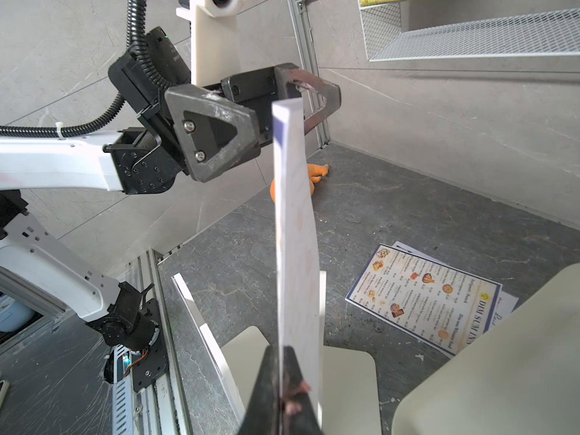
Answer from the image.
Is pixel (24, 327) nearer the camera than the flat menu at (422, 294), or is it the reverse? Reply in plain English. Between pixel (24, 327) and the flat menu at (422, 294), the one that comes first in depth is the flat menu at (422, 294).
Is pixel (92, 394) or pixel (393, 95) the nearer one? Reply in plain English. Depth-wise, of pixel (92, 394) and pixel (393, 95), the nearer is pixel (92, 394).
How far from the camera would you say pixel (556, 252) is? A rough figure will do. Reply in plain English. The camera is separated from pixel (556, 252) by 16 inches.
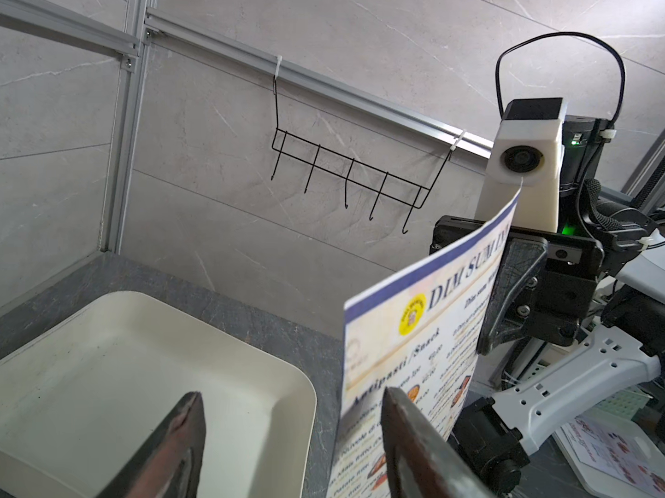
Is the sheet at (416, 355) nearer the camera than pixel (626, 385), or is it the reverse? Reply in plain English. Between the sheet at (416, 355) and pixel (626, 385), the one that comes first in depth is the sheet at (416, 355).
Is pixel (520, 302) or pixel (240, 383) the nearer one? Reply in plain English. Depth-wise, of pixel (520, 302) and pixel (240, 383), the nearer is pixel (520, 302).
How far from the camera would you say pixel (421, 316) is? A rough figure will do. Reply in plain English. The camera is separated from pixel (421, 316) by 4 inches.
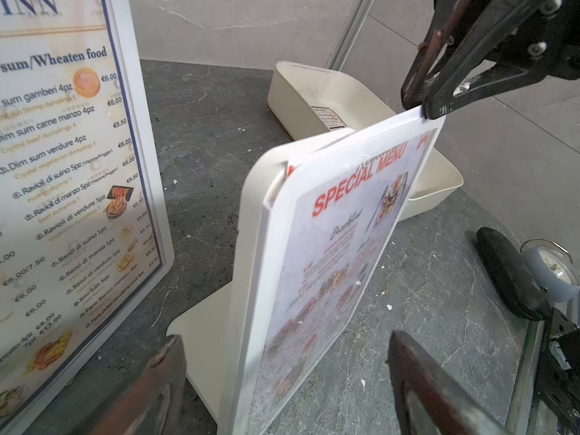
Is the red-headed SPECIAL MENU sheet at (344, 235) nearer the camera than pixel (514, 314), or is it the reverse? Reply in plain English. Between the red-headed SPECIAL MENU sheet at (344, 235) and pixel (514, 314), the one that comes first in depth is the red-headed SPECIAL MENU sheet at (344, 235).
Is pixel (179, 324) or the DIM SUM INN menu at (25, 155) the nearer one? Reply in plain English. Depth-wise, of pixel (179, 324) and the DIM SUM INN menu at (25, 155), the nearer is the DIM SUM INN menu at (25, 155).
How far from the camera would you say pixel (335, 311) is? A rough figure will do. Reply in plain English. The camera is separated from pixel (335, 311) by 8 inches.
